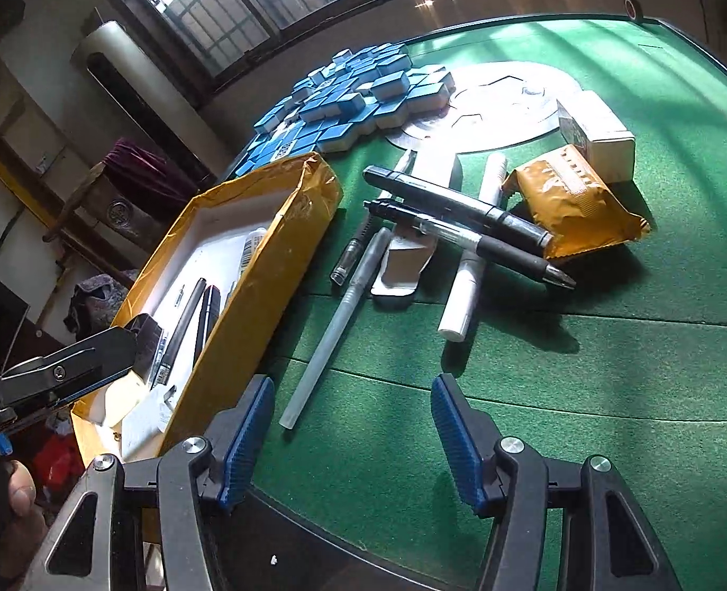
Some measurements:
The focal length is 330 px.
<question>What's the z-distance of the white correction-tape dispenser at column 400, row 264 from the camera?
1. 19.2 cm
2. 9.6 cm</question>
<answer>1</answer>
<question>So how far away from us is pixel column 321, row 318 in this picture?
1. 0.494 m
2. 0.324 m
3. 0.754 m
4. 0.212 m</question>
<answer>4</answer>
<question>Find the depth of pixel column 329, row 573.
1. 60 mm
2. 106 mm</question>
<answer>2</answer>
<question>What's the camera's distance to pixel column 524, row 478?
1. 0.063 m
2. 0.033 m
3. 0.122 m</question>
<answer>1</answer>
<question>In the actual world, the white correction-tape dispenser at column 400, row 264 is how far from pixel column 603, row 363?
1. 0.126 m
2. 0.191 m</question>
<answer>1</answer>
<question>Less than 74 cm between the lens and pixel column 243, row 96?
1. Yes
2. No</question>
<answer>2</answer>
